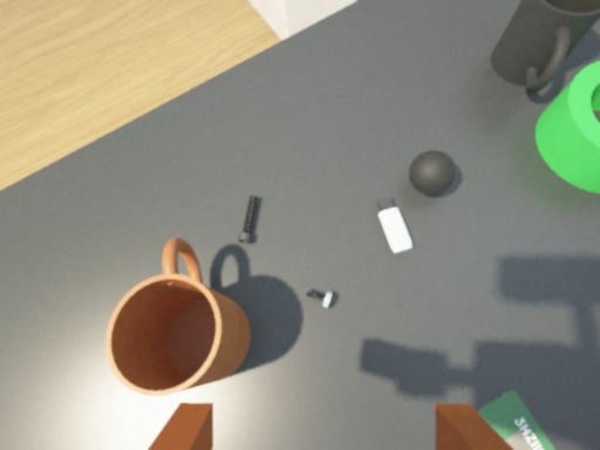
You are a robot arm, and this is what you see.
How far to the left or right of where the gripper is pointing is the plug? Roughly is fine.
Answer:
Maybe 3 inches to the right.
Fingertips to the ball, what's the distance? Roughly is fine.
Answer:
Around 9 inches to the ball.
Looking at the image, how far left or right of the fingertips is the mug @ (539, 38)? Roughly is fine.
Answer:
Looks like 8 inches to the right.
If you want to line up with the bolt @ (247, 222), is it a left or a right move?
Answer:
Left!
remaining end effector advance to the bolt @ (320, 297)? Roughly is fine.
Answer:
Approximately 6 inches.
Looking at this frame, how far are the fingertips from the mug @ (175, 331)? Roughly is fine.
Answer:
Something like 8 inches.
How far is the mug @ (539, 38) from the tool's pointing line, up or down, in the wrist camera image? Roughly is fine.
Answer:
It's 10 inches up.
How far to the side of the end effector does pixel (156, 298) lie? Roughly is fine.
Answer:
Roughly 4 inches to the left.
